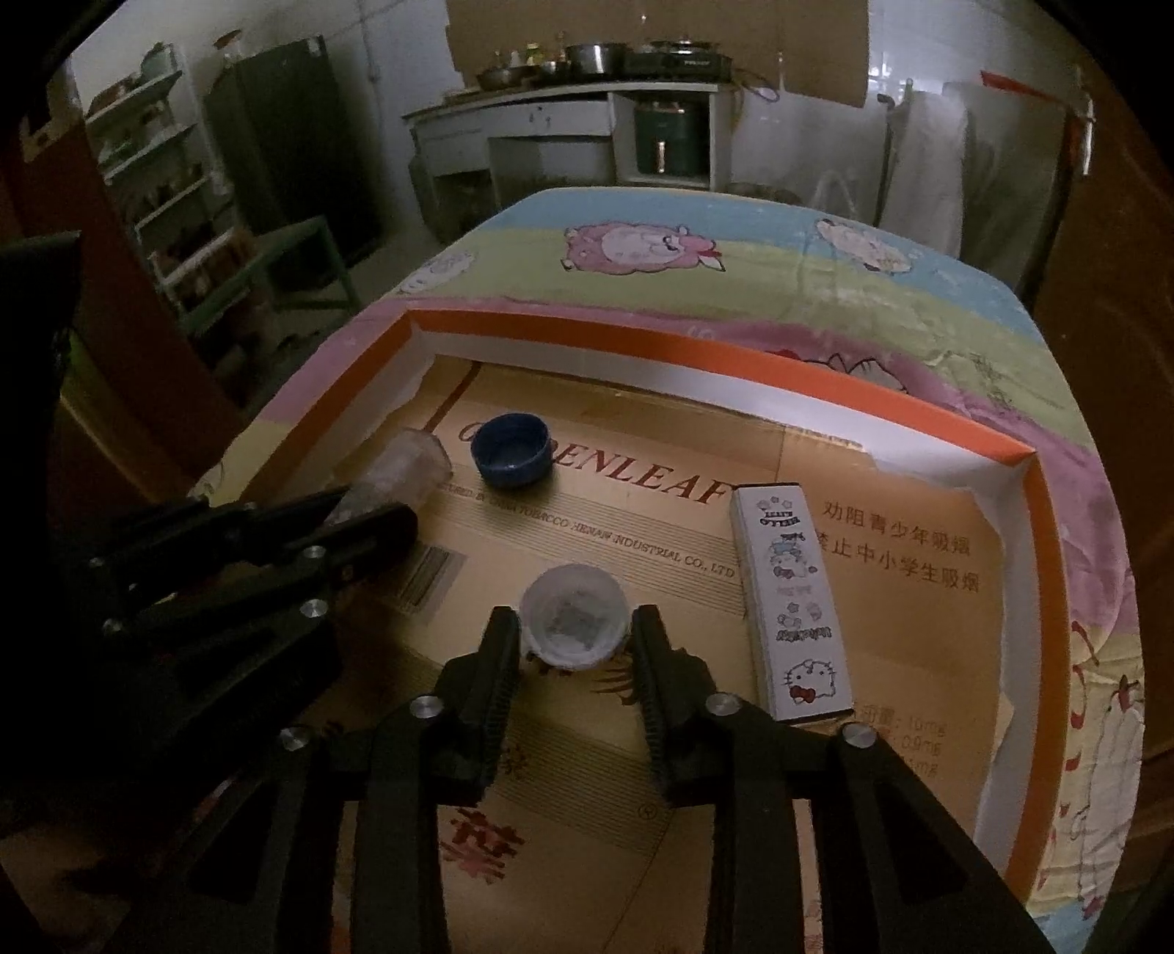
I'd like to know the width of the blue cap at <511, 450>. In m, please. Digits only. 0.030
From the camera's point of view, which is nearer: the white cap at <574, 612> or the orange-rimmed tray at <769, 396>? white cap
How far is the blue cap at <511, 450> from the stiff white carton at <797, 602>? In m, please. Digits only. 0.114
